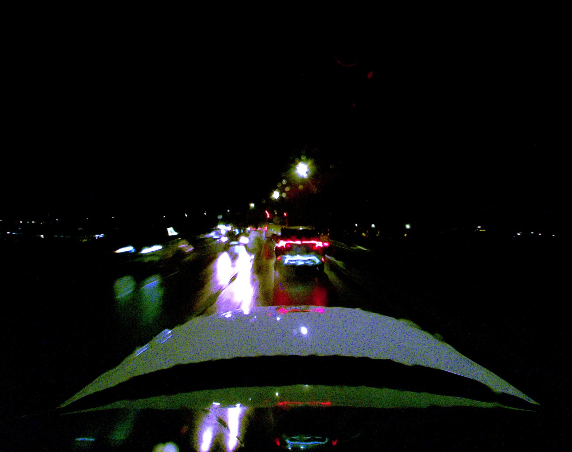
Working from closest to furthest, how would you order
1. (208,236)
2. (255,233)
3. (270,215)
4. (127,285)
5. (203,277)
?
(203,277) → (127,285) → (270,215) → (208,236) → (255,233)

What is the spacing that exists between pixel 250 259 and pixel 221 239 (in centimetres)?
648

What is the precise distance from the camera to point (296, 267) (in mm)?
6299

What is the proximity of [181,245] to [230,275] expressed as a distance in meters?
4.53

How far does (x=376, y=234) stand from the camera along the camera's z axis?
13.0 metres

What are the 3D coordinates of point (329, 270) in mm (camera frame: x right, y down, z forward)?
(1240, 1409, 6714)

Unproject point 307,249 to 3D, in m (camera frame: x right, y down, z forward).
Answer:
(0.53, 0.74, 6.43)

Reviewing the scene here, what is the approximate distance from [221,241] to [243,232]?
7.88ft

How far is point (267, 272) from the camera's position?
7.01 meters

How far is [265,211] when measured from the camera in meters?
22.5

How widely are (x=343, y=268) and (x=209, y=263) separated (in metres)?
5.27

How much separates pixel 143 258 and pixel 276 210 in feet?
50.4

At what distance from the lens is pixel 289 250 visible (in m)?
6.37

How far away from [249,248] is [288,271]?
9.12 meters

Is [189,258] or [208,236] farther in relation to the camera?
[208,236]

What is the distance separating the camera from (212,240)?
22.5 metres

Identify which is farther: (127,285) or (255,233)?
(255,233)

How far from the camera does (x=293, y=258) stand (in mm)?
6332

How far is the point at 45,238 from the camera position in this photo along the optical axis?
9792 millimetres

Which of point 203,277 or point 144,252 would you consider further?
point 144,252

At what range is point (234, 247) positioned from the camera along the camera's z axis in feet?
49.6

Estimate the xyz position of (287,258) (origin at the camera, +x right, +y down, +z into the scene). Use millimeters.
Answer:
(-68, 985, 6323)

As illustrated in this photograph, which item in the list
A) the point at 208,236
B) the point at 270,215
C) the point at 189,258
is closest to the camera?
the point at 189,258
